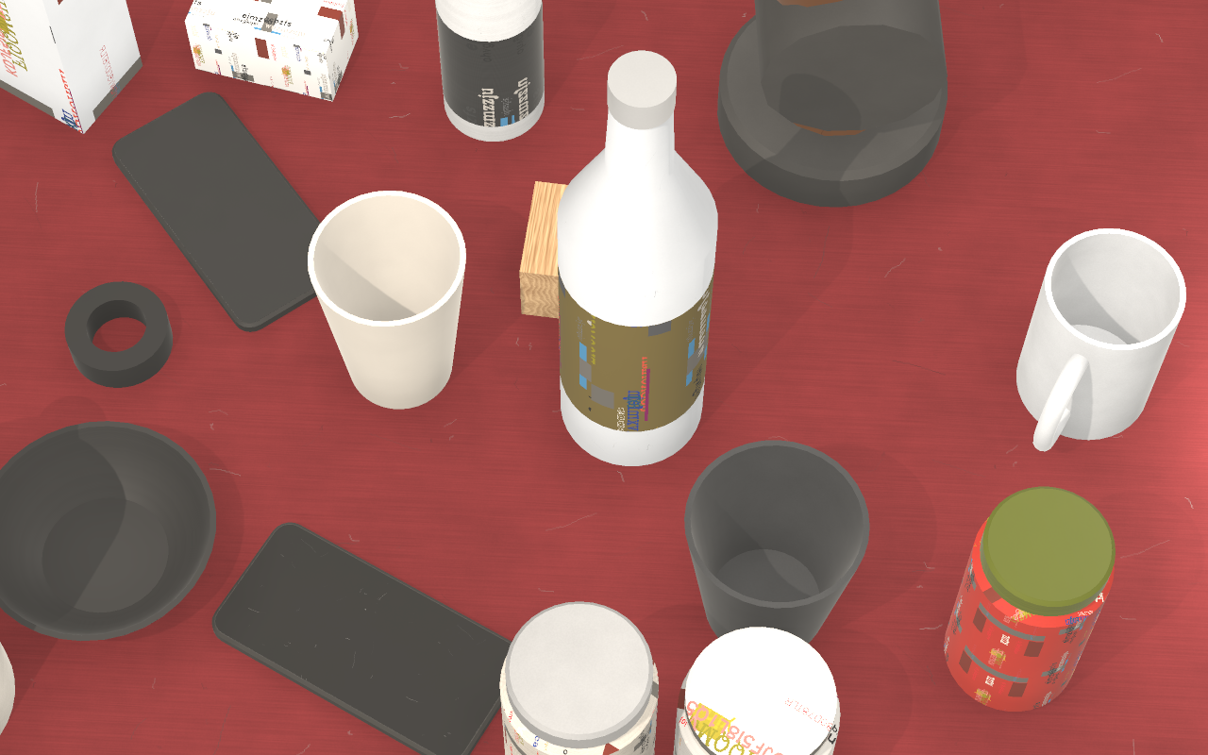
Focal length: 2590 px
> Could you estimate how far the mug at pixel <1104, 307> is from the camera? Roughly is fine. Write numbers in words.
one hundred thirty-eight centimetres
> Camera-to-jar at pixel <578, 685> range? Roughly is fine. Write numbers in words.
one hundred fifteen centimetres
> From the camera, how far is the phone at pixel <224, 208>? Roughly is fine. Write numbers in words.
one hundred forty-three centimetres
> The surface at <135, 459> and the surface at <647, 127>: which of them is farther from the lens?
the surface at <135, 459>
